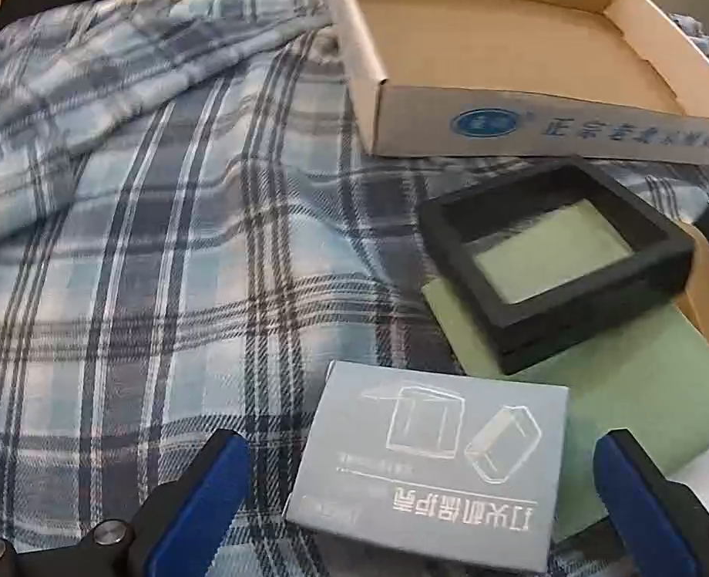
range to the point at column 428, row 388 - 0.114 meters
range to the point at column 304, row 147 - 0.197 meters
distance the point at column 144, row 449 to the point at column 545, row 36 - 0.327 meters
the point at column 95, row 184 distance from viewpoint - 0.181 meters
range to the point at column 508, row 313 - 0.114 meters
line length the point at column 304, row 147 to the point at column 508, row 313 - 0.122 meters
